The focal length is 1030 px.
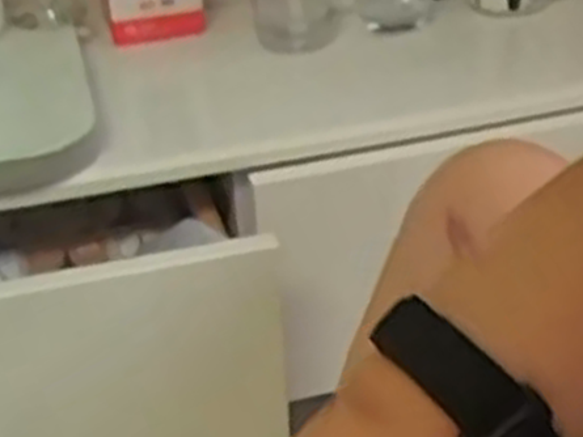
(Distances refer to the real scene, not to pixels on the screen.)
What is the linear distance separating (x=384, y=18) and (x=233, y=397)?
0.366m

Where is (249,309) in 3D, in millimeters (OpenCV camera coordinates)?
(-31, 66, 753)

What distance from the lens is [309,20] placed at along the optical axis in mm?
881

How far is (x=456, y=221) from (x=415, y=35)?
1.274 feet

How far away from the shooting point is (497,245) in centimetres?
34.5

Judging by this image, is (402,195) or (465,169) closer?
(465,169)

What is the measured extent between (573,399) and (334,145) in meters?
0.448

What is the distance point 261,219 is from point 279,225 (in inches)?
0.58

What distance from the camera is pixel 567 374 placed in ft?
1.023

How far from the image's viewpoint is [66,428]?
714mm

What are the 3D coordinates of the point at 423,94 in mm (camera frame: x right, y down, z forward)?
(117, -110, 918)

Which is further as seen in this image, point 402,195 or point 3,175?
point 402,195

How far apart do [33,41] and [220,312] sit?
29.5 cm

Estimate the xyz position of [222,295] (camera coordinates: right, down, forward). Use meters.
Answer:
(-0.050, 0.055, 0.733)

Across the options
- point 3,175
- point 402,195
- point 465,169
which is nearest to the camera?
point 465,169

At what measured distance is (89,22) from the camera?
0.925 meters

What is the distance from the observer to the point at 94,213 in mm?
798

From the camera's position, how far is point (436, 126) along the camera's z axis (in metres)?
0.766

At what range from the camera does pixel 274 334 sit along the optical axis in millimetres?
774

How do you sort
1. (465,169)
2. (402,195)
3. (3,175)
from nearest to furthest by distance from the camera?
(465,169)
(3,175)
(402,195)

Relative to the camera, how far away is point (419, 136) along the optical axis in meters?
0.763

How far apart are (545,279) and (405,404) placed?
0.189ft
